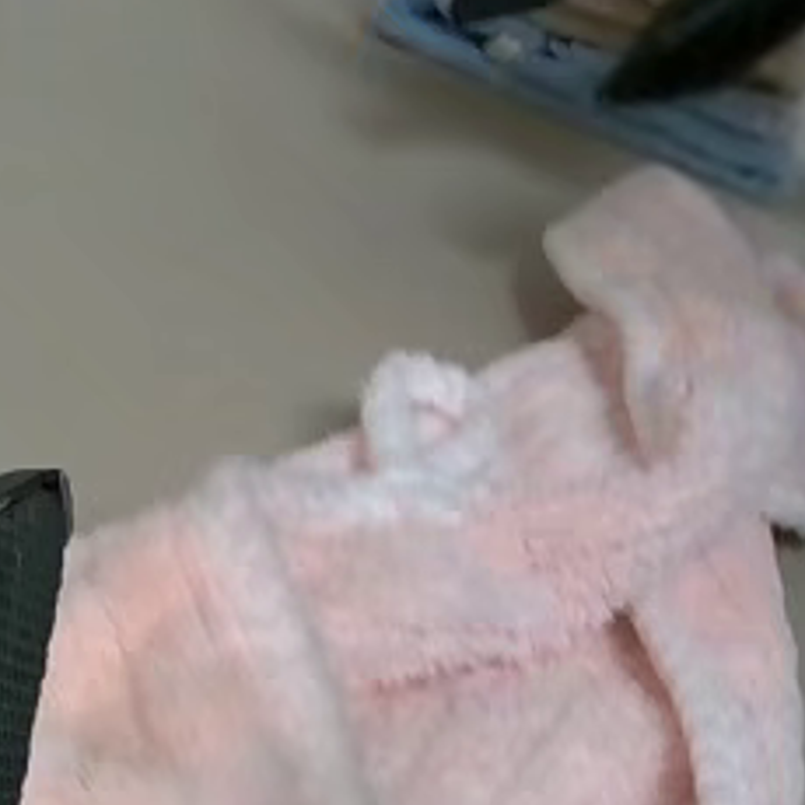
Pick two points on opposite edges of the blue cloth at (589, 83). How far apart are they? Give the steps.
Actual size ≈ 16.3 cm
Edge pixels: (379, 7), (796, 159)
Size in the image = √((796 - 379)² + (159 - 7)²) = 444 px
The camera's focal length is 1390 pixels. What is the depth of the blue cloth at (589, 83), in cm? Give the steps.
Depth = focal length · actual size / size in the image = 1390 · 16.3 / 444 = 51.0 cm
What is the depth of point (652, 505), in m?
0.262
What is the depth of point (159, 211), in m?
0.322
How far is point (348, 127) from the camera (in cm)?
41.3
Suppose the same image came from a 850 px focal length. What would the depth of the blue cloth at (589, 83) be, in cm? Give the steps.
Depth = focal length · actual size / size in the image = 850 · 16.3 / 444 = 31.2 cm
